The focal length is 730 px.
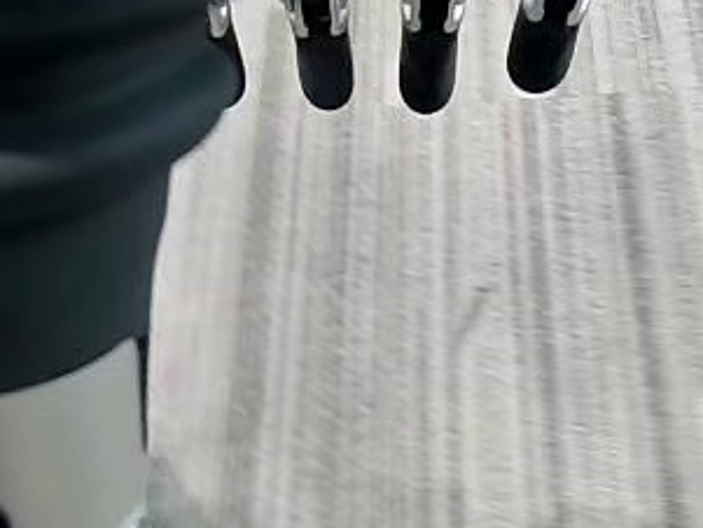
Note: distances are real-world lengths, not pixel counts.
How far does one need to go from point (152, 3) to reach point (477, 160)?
508mm

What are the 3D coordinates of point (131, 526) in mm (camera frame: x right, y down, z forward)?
(-27, 33, 92)

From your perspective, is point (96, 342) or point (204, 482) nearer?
point (96, 342)

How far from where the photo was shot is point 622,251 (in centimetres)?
49.4

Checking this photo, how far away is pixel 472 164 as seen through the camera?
0.540 meters

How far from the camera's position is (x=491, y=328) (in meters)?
0.487

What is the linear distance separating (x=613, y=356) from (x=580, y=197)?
11.6 cm

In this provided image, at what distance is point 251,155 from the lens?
1.881ft

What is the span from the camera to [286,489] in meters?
0.465

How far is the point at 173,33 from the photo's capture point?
0.052m

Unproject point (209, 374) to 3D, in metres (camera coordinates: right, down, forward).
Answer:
(-0.097, 0.076, 0.504)

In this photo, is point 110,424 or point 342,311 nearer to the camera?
point 110,424

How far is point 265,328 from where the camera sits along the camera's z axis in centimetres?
51.1

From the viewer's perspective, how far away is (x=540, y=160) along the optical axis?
1.745 ft

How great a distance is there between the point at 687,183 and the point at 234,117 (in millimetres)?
341

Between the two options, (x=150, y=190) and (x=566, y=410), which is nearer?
(x=150, y=190)

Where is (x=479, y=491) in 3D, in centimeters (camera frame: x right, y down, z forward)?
(7.8, 13.8, 44.6)

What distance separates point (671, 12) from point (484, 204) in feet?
0.702

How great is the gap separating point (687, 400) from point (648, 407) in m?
0.024

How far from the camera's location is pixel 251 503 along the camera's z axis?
1.526 feet
